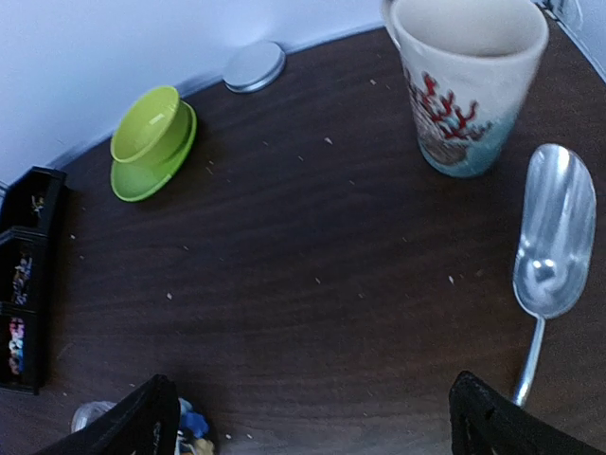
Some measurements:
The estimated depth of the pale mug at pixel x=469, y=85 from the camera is 0.143 m.
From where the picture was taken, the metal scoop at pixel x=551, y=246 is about 0.170 m away.
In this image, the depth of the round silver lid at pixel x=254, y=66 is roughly 0.371 m.
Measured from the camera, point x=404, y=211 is 0.257 m away.
